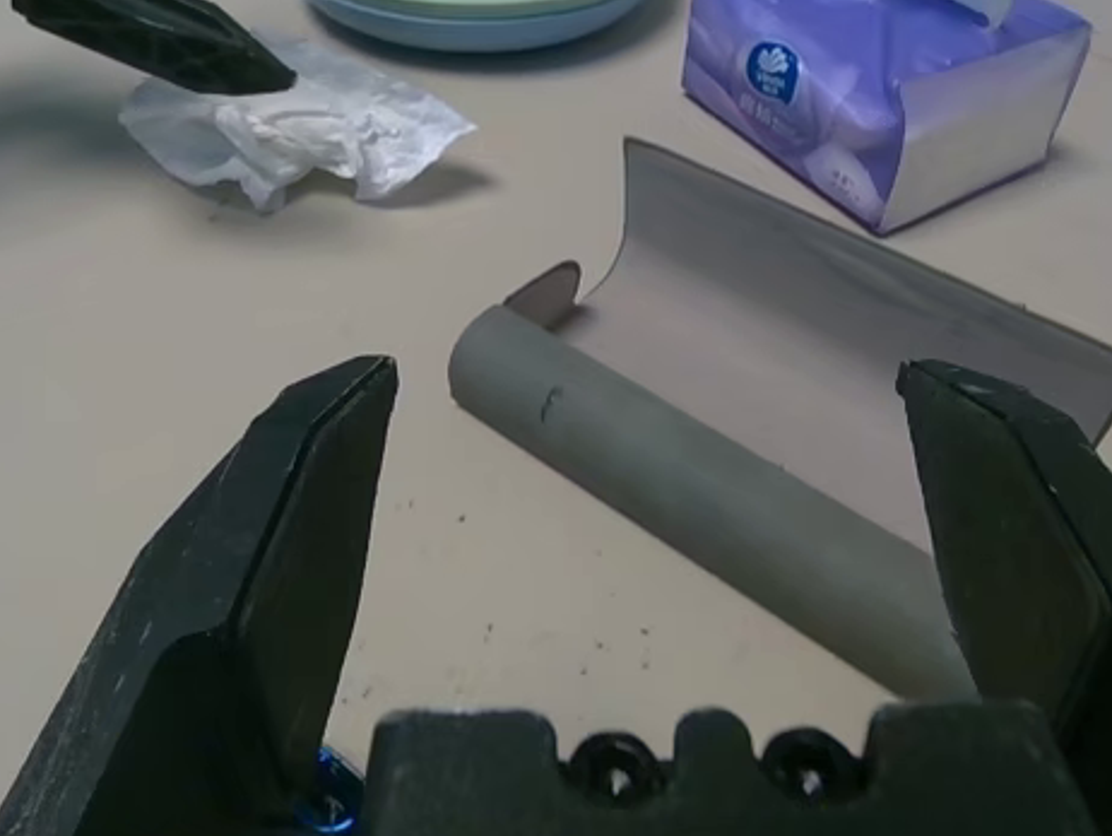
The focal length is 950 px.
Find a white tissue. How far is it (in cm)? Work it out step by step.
Position in the image: (352, 121)
Opposite edges: (263, 211), (323, 49)
Apparent size = sqrt((323 - 263)**2 + (211 - 49)**2) = 173 px
Real size ~ 6.3 cm
Distance = focal length * real size / apparent size = 950 * 6.3 / 173 = 34.6 cm
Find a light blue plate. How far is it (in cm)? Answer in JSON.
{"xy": [432, 32], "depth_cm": 40.3}
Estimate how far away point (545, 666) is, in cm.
21.3
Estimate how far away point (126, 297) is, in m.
0.30
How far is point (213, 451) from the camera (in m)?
0.25
